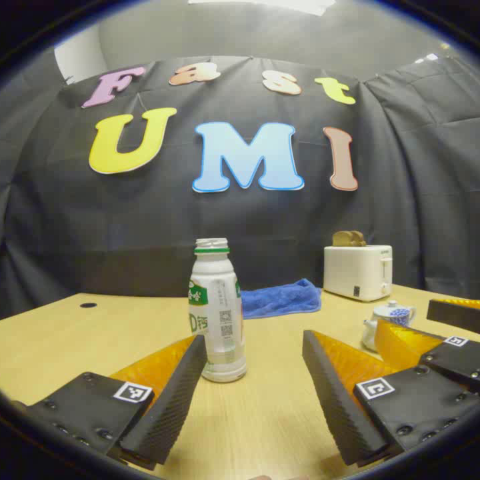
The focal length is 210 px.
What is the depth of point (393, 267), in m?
0.705
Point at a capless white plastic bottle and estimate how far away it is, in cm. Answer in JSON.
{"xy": [217, 310], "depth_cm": 20.9}
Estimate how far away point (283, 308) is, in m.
0.485
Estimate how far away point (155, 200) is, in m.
0.638
